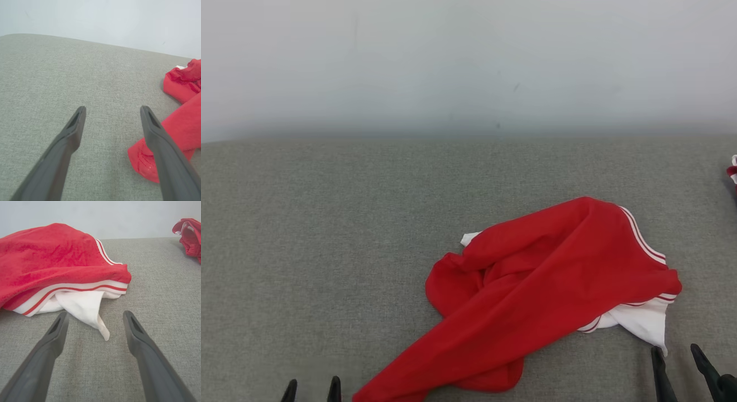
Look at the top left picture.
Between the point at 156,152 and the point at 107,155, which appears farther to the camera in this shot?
the point at 107,155

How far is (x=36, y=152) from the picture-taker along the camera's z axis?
157mm

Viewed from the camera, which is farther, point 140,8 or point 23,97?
point 140,8

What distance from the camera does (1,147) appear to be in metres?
0.157

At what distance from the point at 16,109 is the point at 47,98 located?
43mm

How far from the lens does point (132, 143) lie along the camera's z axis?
17.3 cm

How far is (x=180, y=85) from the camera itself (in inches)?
9.86

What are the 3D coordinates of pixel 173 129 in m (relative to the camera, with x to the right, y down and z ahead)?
(0.086, 0.034, 0.150)

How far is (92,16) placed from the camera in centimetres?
55.8

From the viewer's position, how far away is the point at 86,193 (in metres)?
0.135

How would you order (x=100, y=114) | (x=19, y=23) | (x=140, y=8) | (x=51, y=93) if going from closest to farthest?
1. (x=100, y=114)
2. (x=51, y=93)
3. (x=140, y=8)
4. (x=19, y=23)

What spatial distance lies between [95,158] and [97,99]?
0.093 meters

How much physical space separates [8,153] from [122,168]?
130 millimetres

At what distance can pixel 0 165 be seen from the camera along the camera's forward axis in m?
0.145

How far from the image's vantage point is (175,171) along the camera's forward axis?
58mm

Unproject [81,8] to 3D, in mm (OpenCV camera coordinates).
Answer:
(-75, -362, 546)

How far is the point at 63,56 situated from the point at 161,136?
28.9 centimetres

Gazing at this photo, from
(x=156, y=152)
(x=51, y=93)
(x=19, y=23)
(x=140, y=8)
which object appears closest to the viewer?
(x=156, y=152)

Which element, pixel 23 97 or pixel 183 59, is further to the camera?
pixel 183 59

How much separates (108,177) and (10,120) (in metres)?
0.143

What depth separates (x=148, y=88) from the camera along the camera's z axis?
25.1 centimetres

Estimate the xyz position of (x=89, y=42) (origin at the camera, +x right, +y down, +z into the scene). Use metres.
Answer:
(-0.033, -0.179, 0.424)

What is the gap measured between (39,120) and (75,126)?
0.117 metres
